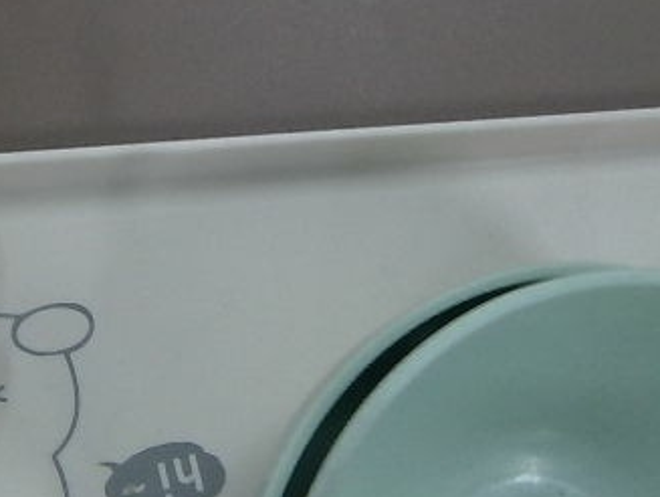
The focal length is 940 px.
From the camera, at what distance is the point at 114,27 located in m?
0.237

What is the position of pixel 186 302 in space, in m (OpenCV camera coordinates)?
(-0.035, 0.013, 0.231)

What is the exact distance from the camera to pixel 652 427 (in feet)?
0.697

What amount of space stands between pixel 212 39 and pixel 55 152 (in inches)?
2.08

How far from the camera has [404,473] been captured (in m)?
0.205

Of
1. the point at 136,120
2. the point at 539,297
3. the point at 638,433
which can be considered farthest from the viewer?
the point at 136,120

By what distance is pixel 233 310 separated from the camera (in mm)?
233

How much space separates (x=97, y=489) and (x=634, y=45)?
0.188m

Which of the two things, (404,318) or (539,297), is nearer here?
(539,297)

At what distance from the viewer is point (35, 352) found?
0.723ft

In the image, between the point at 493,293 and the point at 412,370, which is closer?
the point at 412,370

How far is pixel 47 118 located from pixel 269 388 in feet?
0.287

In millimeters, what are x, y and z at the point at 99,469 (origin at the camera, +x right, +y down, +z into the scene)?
(-54, 52, 221)

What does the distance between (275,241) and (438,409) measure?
0.063m

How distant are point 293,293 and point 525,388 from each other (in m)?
0.062

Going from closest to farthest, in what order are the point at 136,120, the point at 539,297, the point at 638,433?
the point at 539,297 < the point at 638,433 < the point at 136,120

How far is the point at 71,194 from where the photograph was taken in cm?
22.6

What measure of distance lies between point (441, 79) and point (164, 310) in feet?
0.320

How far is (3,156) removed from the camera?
0.218m

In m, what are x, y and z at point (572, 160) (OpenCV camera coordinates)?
(0.064, -0.024, 0.260)

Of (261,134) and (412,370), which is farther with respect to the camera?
(261,134)

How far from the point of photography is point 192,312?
23.1 cm

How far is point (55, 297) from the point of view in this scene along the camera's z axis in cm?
22.3
